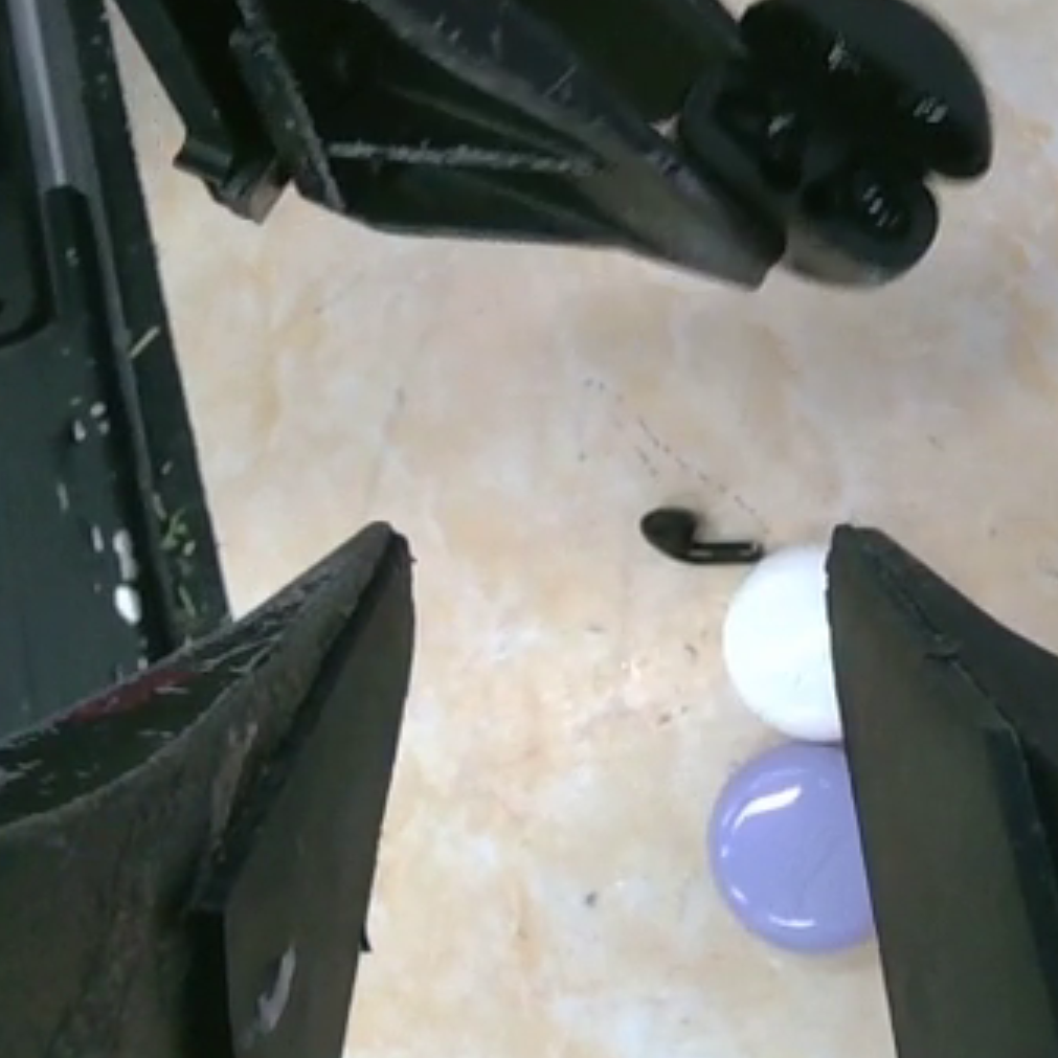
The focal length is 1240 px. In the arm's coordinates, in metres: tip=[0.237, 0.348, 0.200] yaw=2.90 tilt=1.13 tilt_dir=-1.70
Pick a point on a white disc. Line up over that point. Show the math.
White disc: pixel (773, 635)
Going straight down, the gripper lands at: (786, 620)
Gap right in the image ≈ -0.003 m
Gap up in the image ≈ -0.004 m
Image right, in the arm's axes = (cos(yaw), sin(yaw)) = (cos(2.90), sin(2.90)) = (-0.971, 0.239)
Image up, in the arm's axes = (-sin(yaw), cos(yaw)) = (-0.239, -0.971)
Move = gap right × image right + gap up × image up = -0.003 × (-0.971, 0.239) + (-0.004) × (-0.239, -0.971) = (0.004, 0.003) m
Goal = tip + move = (0.237, 0.348) + (0.004, 0.003) = (0.241, 0.351) m
Length of the move = √(0.004² + 0.003²) = 0.005 m
Lined up before the move (within 0.02 m)? 0.005 < 0.02, so yes
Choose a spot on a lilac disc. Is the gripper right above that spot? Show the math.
Lilac disc: pixel (780, 827)
Going straight down, the gripper lands at: (786, 620)
Gap right in the image ≈ -0.003 m
Gap up in the image ≈ -0.049 m
Image right, in the arm's axes = (cos(yaw), sin(yaw)) = (cos(2.90), sin(2.90)) = (-0.971, 0.239)
Image up, in the arm's axes = (-sin(yaw), cos(yaw)) = (-0.239, -0.971)
Move = gap right × image right + gap up × image up = -0.003 × (-0.971, 0.239) + (-0.049) × (-0.239, -0.971) = (0.015, 0.047) m
Goal = tip + move = (0.237, 0.348) + (0.015, 0.047) = (0.252, 0.395) m
Length of the move = √(0.015² + 0.047²) = 0.049 m
Lined up (within 0.02 m)? 0.049 ≥ 0.02, so no
